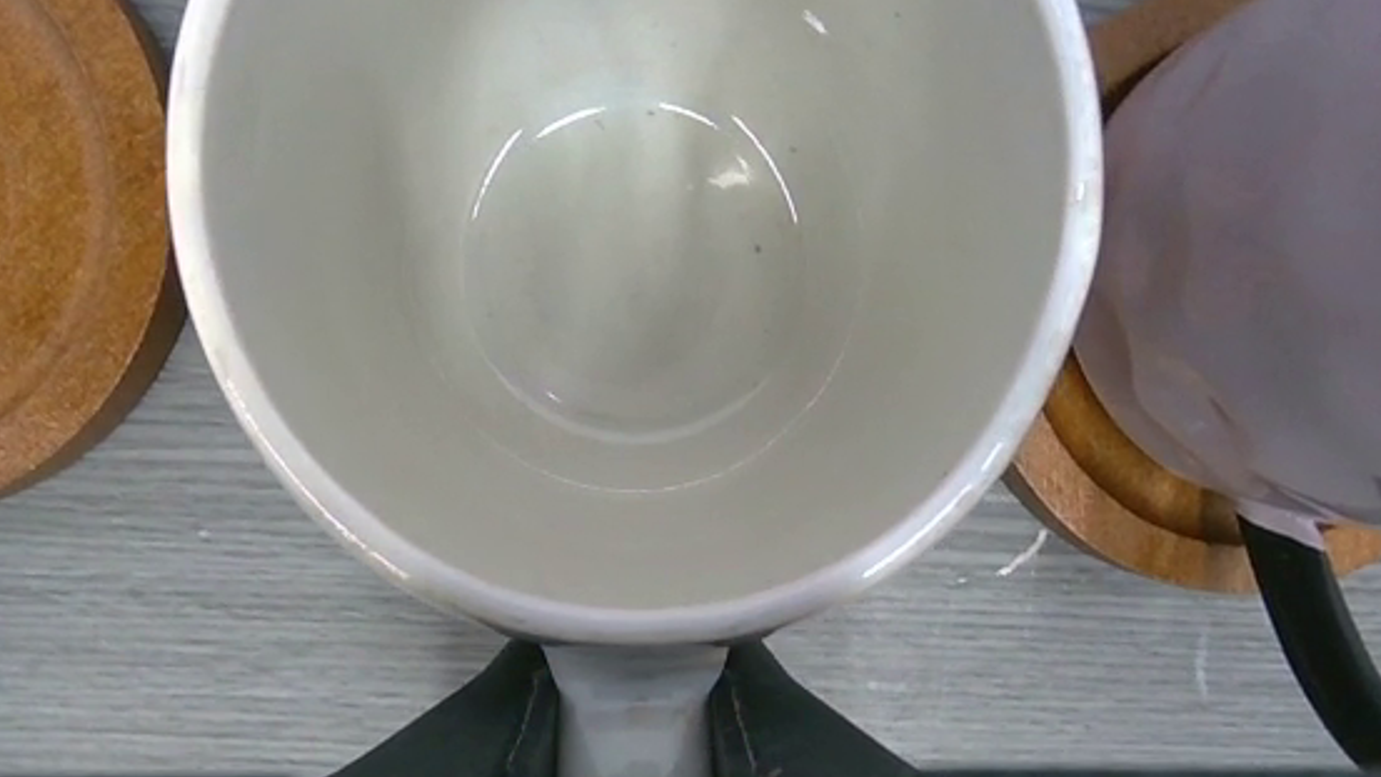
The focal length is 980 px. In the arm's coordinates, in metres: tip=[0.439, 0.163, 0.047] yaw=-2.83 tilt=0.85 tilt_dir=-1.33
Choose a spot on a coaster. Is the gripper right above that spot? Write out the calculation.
Coaster: at (23, 301)
Spot straight below the gripper: (636, 618)
Gap right in the image ~ -0.099 m
Gap up in the image ~ 0.051 m
Image right, in the arm's axes = (cos(yaw), sin(yaw)) = (cos(-2.83), sin(-2.83)) = (-0.952, -0.307)
Image up, in the arm's axes = (-sin(yaw), cos(yaw)) = (0.307, -0.952)
Move = gap right * image right + gap up * image up = -0.099 * (-0.952, -0.307) + 0.051 * (0.307, -0.952) = (0.110, -0.018) m
Goal = tip + move = (0.439, 0.163) + (0.110, -0.018) = (0.549, 0.145) m
Length of the move = sqrt(0.110**2 + (-0.018)**2) = 0.111 m
Lined up (within 0.02 m)? 0.111 >= 0.02, so no
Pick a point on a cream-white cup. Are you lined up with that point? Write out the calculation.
Cream-white cup: at (640, 233)
Spot straight below the gripper: (636, 618)
Gap right in the image ~ 0.002 m
Gap up in the image ~ 0.062 m
Image right, in the arm's axes = (cos(yaw), sin(yaw)) = (cos(-2.83), sin(-2.83)) = (-0.952, -0.307)
Image up, in the arm's axes = (-sin(yaw), cos(yaw)) = (0.307, -0.952)
Move = gap right * image right + gap up * image up = 0.002 * (-0.952, -0.307) + 0.062 * (0.307, -0.952) = (0.017, -0.060) m
Goal = tip + move = (0.439, 0.163) + (0.017, -0.060) = (0.456, 0.103) m
Length of the move = sqrt(0.017**2 + (-0.060)**2) = 0.062 m
Lined up (within 0.02 m)? 0.062 >= 0.02, so no
